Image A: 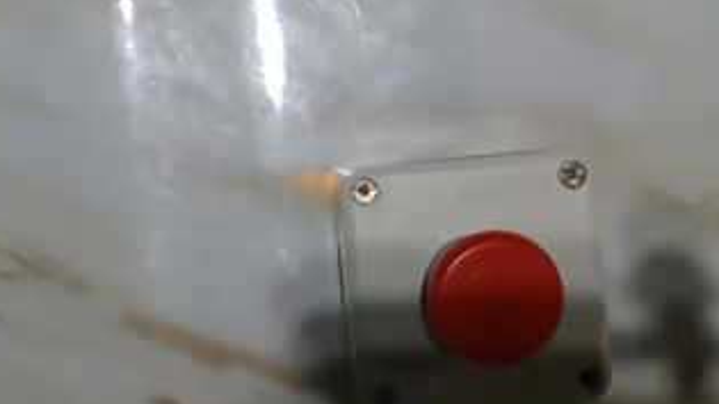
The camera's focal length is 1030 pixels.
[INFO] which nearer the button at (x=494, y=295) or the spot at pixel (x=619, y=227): button at (x=494, y=295)
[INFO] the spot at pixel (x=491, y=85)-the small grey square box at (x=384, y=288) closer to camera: small grey square box at (x=384, y=288)
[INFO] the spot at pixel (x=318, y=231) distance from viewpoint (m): 0.357
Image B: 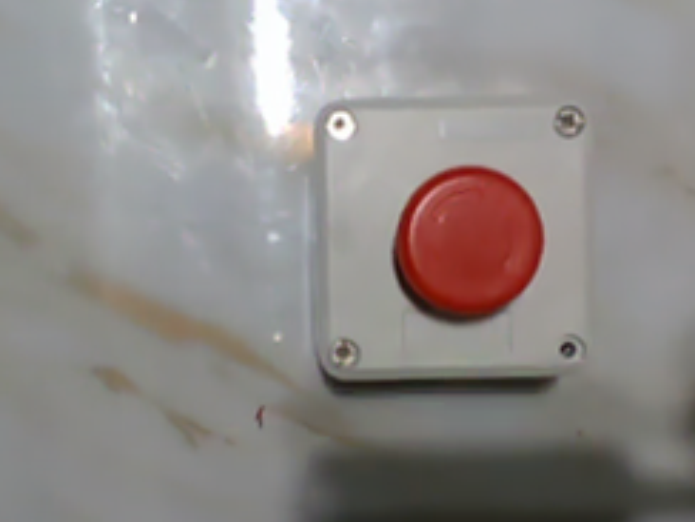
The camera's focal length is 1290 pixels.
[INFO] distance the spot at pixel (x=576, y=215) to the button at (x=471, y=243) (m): 0.038
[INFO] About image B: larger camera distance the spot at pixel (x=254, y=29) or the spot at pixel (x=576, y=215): spot at pixel (x=254, y=29)
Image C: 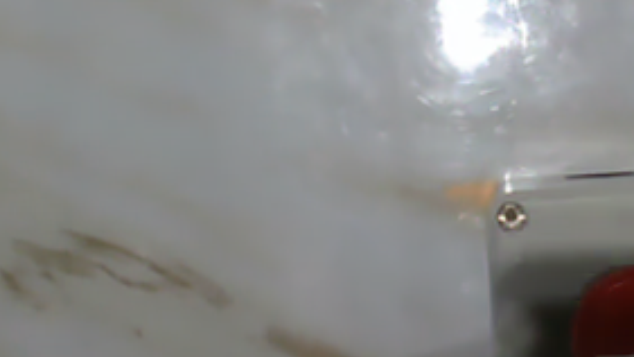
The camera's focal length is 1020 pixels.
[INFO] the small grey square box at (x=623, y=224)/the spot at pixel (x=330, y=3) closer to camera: small grey square box at (x=623, y=224)
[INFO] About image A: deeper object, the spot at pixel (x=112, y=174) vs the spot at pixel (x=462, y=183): spot at pixel (x=112, y=174)
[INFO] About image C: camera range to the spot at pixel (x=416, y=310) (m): 0.335
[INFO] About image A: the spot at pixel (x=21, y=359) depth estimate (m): 0.351
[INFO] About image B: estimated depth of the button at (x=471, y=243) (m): 0.305
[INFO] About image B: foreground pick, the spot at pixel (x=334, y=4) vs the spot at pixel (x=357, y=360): spot at pixel (x=357, y=360)
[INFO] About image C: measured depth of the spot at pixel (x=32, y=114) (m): 0.353
